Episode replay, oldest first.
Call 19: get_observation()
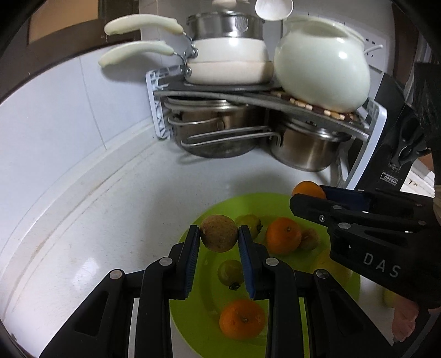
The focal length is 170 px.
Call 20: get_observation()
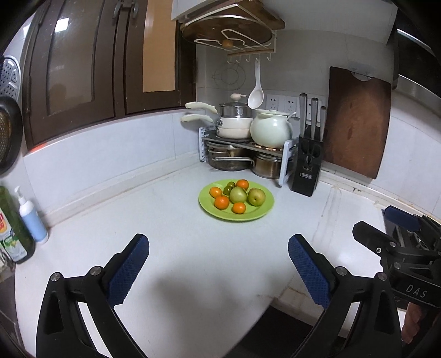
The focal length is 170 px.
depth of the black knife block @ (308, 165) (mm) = 500
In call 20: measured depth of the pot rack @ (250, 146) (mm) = 592
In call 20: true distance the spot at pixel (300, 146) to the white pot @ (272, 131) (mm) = 109
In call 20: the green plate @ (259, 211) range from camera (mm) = 438
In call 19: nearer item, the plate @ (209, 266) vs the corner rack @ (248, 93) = plate
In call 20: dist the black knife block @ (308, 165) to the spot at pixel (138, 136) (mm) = 597
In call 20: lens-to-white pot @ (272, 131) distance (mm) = 520
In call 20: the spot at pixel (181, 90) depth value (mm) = 668
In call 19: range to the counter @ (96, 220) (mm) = 217
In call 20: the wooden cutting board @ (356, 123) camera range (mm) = 441
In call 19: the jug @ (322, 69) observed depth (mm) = 134
